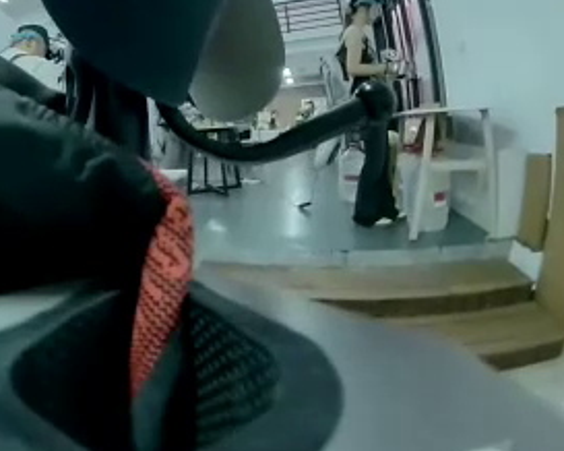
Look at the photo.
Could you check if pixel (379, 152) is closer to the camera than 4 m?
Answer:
yes
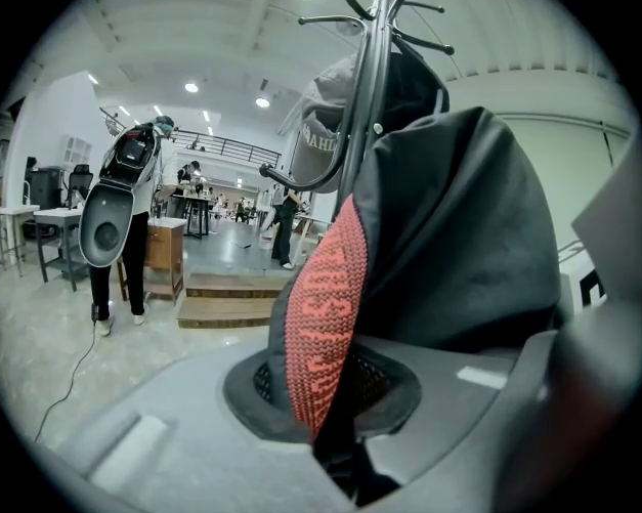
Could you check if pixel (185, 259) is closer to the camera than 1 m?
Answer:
no
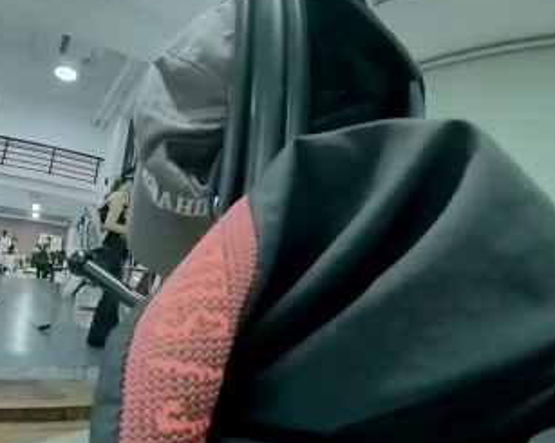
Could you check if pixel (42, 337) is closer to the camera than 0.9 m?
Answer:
no
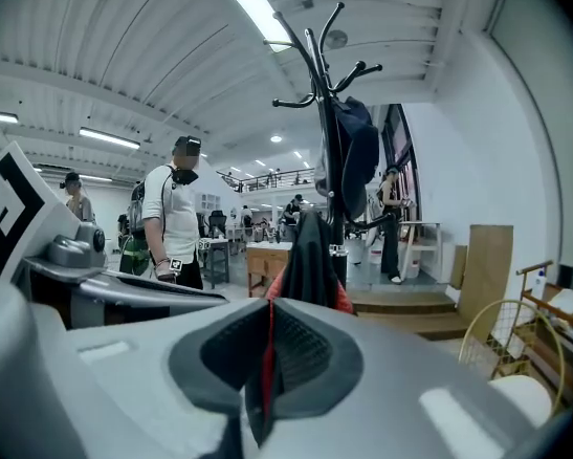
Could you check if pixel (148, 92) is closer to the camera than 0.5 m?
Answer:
no
